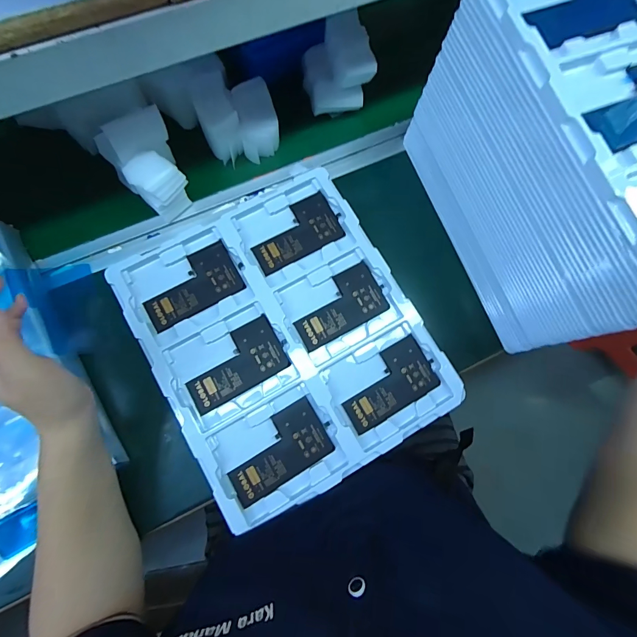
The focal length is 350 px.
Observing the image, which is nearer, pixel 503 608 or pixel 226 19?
pixel 503 608

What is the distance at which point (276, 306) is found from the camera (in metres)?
0.394

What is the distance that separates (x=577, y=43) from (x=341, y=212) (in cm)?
24.8

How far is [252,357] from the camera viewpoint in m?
0.383

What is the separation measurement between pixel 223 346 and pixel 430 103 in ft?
1.213

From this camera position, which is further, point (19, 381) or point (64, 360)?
point (64, 360)

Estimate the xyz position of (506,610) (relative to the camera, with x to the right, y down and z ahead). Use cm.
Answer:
(10.9, 17.0, 20.4)

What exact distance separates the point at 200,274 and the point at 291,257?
105 mm

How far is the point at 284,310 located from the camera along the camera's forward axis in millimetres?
395

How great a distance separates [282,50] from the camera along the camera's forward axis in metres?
0.438

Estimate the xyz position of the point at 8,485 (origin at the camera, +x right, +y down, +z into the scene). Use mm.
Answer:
(-307, 165, 347)

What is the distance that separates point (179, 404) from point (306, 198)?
276 mm

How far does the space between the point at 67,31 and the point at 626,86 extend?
1.381 feet

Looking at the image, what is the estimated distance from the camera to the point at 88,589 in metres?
0.310

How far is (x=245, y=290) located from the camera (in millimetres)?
397

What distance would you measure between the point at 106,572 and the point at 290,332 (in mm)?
279

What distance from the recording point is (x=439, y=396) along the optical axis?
38.7cm

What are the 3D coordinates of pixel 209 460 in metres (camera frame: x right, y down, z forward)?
(-0.111, 0.144, 0.356)

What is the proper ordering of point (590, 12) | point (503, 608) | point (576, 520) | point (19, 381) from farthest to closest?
point (576, 520)
point (590, 12)
point (19, 381)
point (503, 608)

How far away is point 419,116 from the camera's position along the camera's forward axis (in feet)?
1.432

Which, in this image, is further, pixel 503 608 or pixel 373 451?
pixel 373 451

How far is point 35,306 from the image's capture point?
0.381 m

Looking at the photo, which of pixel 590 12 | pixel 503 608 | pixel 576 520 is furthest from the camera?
pixel 576 520
